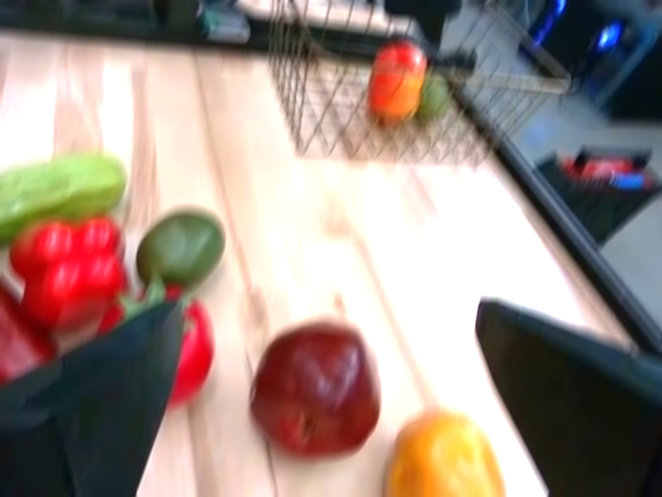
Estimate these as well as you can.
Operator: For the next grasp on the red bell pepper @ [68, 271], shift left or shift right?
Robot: Left.
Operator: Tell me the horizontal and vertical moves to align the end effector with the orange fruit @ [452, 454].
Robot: 72 mm right, 133 mm down.
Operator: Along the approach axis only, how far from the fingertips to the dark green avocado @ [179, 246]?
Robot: 184 mm.
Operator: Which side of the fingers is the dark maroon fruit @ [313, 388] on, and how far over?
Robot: 3 mm left.
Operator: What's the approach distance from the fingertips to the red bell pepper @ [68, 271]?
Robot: 126 mm.
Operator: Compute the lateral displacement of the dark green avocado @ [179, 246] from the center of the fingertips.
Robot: 90 mm left.
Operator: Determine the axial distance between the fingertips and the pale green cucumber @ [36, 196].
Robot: 199 mm.
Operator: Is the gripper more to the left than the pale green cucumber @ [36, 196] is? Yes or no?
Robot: No.
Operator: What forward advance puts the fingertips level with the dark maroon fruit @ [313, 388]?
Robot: 97 mm.
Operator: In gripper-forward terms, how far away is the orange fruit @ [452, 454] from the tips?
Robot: 88 mm.
